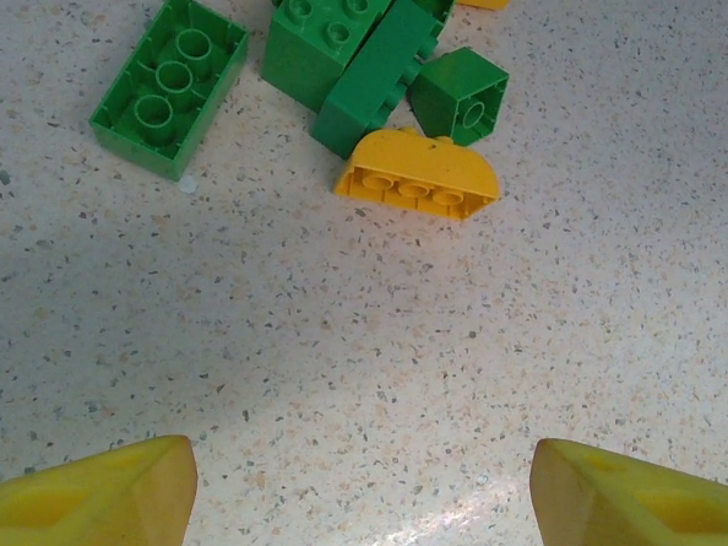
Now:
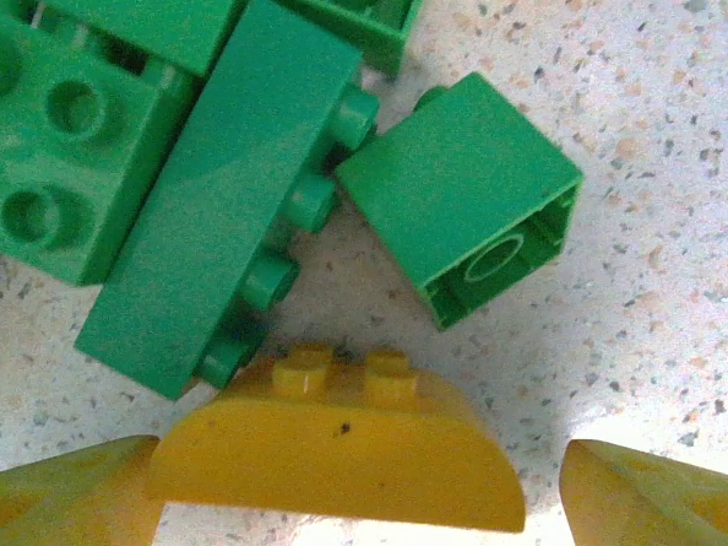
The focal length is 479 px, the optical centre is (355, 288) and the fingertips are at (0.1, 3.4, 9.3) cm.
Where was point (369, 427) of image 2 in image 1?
[443, 147]
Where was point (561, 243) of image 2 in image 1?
[494, 124]
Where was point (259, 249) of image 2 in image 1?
[397, 81]
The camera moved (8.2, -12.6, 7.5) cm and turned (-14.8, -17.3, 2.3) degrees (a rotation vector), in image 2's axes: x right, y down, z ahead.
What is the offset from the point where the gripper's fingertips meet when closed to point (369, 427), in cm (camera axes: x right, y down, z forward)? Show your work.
Match in image 1: (443, 147)
Lens distortion: small
Without the rotation = (443, 147) rotated by (14.8, 17.3, -2.3) degrees = (621, -39)
Disparity in y = -39 - 427 = -466 px
Pixels from centre = -39 - 288 = -327 px
Depth = (focal length * move down - pixels from centre * move ahead) / disparity = (479 * (-12.6) - (-327) * 7.5) / (-466) = (-6035.4 - (-2452.5)) / (-466) = -3582.9 / (-466) = 7.7 cm
Right of the camera = (x - centre x) * depth / focal length = (369 - 355) * 7.7 / 479 = 0.2 cm
Down from the camera = (y - centre y) * depth / focal length = (427 - 288) * 7.7 / 479 = 2.2 cm
Offset = (right, down, depth) - fingertips = (0.2, 2.2, 7.7) - (0.1, 3.4, 9.3) = (0.1, -1.2, -1.6) cm
If I closed now, would that point be between the fingertips? maybe
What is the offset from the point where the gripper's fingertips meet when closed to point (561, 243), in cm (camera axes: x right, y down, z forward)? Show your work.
Match in image 1: (494, 124)
Lens distortion: small
Without the rotation = (494, 124) rotated by (14.8, 17.3, -2.3) degrees = (699, -87)
Disparity in y = -87 - 243 = -330 px
Pixels from centre = -87 - 288 = -375 px
Depth = (focal length * move down - pixels from centre * move ahead) / disparity = (479 * (-12.6) - (-375) * 7.5) / (-330) = (-6035.4 - (-2812.5)) / (-330) = -3222.9 / (-330) = 9.8 cm
Right of the camera = (x - centre x) * depth / focal length = (561 - 355) * 9.8 / 479 = 4.2 cm
Down from the camera = (y - centre y) * depth / focal length = (243 - 288) * 9.8 / 479 = -0.9 cm
Offset = (right, down, depth) - fingertips = (4.2, -0.9, 9.8) - (0.1, 3.4, 9.3) = (4.1, -4.3, 0.5) cm
If I closed now, would that point be between the fingertips? no
